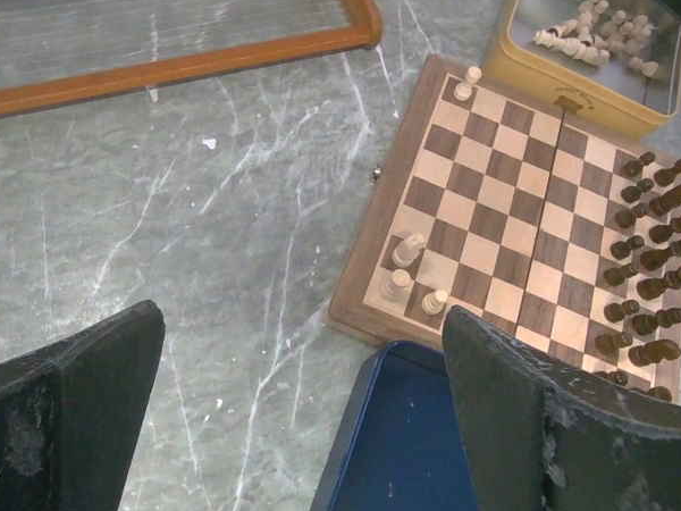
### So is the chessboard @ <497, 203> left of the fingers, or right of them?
right

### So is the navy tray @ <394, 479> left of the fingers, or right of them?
right

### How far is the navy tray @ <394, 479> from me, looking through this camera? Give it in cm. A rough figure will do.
35cm

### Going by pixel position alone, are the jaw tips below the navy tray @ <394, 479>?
no

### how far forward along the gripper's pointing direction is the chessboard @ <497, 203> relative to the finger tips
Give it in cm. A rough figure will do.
22cm

